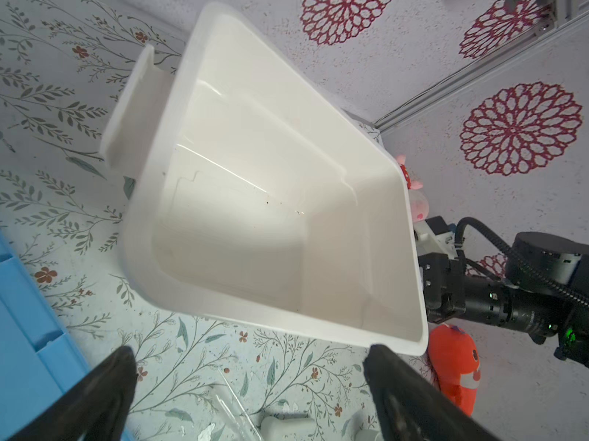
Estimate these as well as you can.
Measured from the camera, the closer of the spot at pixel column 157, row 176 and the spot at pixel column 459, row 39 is the spot at pixel column 157, row 176.
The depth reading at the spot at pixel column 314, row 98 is 258 mm.
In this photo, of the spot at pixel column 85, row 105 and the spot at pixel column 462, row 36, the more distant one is the spot at pixel column 462, row 36.
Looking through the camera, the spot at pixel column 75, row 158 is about 233 mm away.
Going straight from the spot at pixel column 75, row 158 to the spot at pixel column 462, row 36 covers 817 mm.
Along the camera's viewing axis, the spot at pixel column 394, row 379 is 84 mm out.
